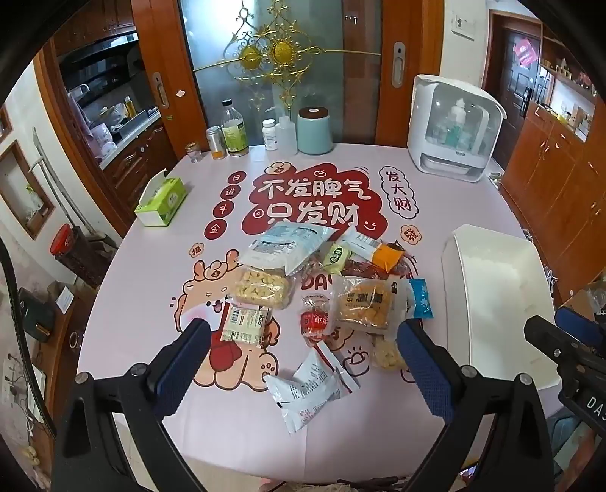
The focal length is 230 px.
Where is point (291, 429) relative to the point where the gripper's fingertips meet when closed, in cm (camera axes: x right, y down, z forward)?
(-1.4, 20.0, 12.2)

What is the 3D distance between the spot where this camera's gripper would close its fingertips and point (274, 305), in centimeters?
24.8

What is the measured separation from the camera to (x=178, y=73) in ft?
1.66

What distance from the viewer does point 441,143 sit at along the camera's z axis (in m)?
0.50

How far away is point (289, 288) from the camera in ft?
1.28

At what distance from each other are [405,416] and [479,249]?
1.167 feet

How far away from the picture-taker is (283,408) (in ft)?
0.86

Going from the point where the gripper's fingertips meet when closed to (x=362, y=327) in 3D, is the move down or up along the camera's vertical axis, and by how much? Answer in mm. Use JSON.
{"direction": "down", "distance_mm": 66}

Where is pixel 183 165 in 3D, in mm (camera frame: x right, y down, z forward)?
(-424, -328, 718)

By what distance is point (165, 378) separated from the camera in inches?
2.57

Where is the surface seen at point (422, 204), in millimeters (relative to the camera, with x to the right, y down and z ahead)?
(304, -130, 516)

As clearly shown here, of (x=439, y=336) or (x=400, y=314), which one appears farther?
(x=439, y=336)

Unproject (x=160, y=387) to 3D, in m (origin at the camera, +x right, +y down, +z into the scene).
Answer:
(-0.049, 0.046, 0.061)

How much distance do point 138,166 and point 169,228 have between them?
1.22 m

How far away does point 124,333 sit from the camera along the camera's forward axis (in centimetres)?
36.1

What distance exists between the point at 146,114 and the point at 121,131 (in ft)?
1.05

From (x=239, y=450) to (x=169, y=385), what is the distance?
0.30m

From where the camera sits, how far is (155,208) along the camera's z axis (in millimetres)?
483

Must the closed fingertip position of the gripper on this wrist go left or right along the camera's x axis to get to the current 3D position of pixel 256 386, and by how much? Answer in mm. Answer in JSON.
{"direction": "left", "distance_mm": 67}

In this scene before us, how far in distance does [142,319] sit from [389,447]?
1.621 feet

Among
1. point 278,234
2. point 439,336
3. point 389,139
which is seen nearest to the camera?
point 439,336

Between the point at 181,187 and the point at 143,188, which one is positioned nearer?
the point at 181,187

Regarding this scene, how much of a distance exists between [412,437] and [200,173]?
84.3 centimetres

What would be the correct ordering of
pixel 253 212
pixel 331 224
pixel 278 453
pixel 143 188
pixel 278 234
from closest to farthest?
pixel 278 453
pixel 278 234
pixel 331 224
pixel 253 212
pixel 143 188

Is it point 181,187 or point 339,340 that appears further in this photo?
point 181,187

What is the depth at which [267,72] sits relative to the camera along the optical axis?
0.55 meters

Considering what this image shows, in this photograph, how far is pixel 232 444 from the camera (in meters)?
0.25
